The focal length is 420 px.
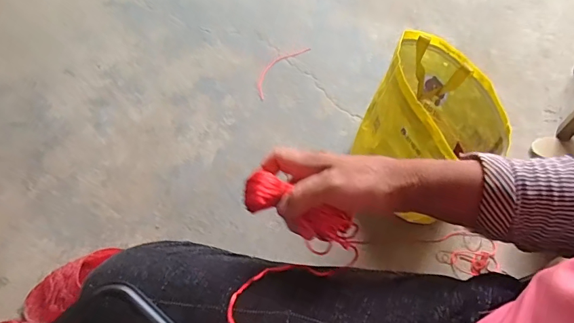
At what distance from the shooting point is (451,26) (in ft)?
3.743

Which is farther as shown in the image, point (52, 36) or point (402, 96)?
point (52, 36)

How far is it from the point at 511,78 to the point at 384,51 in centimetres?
32.4

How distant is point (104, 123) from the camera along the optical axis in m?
0.936

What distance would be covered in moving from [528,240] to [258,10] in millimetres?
954

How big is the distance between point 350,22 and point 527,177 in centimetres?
85.4

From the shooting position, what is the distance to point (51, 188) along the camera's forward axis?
2.770 feet

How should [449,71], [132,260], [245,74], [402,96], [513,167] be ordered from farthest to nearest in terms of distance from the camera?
[245,74] > [449,71] > [402,96] > [132,260] > [513,167]

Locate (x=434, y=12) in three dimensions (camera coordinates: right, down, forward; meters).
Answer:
(0.409, -0.413, 1.163)

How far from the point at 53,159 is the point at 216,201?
35.5cm

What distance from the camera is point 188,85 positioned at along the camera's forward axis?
1010mm

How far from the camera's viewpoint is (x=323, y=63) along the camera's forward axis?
105.9 centimetres

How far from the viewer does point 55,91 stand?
96.5cm

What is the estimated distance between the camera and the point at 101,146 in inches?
35.74

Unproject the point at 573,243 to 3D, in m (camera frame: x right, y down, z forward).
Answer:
(0.244, 0.069, 0.356)

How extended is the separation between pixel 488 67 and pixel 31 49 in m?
1.131

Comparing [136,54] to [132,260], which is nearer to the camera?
[132,260]

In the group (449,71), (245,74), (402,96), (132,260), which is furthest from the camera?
(245,74)

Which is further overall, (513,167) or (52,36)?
(52,36)

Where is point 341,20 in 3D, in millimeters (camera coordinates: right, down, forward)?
(145, -374, 1115)

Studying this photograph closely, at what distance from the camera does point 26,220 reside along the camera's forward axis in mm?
809

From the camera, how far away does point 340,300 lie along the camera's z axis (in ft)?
1.221

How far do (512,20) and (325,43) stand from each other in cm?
52.5
